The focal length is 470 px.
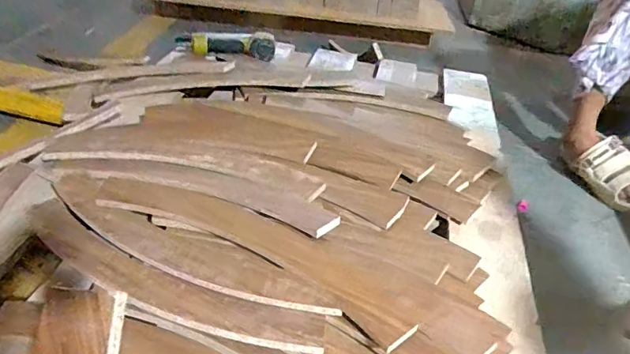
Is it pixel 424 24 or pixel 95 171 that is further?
pixel 424 24

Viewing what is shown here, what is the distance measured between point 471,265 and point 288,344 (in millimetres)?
283

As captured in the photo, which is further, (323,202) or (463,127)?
(463,127)

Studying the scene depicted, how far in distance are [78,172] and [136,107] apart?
0.27 meters

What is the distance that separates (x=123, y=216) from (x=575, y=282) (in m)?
0.81

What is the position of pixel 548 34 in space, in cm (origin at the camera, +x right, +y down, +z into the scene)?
(92.4, -56.4, 187.7)

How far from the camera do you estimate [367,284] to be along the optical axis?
55.9 cm

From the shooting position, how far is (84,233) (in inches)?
25.50

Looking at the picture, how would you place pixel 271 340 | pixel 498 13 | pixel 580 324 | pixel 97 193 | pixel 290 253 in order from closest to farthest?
1. pixel 271 340
2. pixel 290 253
3. pixel 97 193
4. pixel 580 324
5. pixel 498 13

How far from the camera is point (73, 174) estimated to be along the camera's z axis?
67.1cm

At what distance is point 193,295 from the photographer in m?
0.53

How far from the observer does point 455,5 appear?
221.1 cm

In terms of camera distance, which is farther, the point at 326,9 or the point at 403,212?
the point at 326,9

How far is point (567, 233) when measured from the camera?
39.73 inches

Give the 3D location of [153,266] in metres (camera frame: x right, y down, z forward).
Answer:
(-0.190, 0.106, 0.559)

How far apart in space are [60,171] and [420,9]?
135.9 centimetres

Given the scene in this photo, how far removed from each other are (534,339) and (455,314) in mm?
123

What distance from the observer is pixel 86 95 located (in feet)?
3.79

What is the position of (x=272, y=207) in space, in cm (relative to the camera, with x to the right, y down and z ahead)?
(-5.8, 4.2, 65.3)

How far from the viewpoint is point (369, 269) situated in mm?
580

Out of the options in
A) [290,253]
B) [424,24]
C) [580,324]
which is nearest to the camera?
[290,253]

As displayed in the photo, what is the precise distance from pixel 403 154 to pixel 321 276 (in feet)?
1.11

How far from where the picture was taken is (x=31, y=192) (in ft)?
2.36
